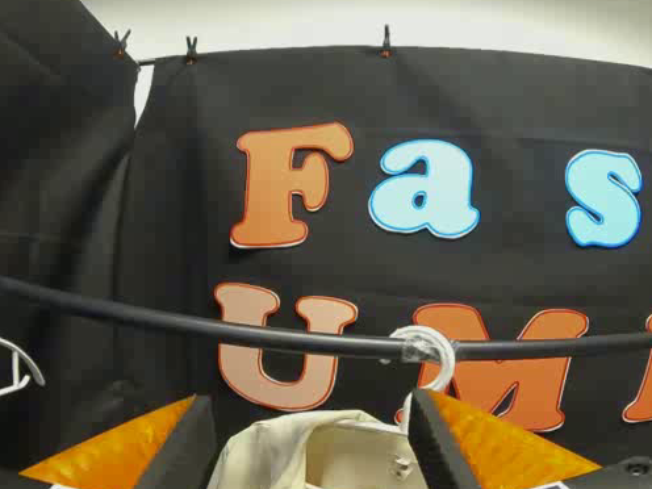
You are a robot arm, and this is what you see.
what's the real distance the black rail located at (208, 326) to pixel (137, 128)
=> 983 millimeters
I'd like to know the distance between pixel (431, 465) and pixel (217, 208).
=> 902 millimeters
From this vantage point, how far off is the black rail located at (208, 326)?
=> 283 millimeters
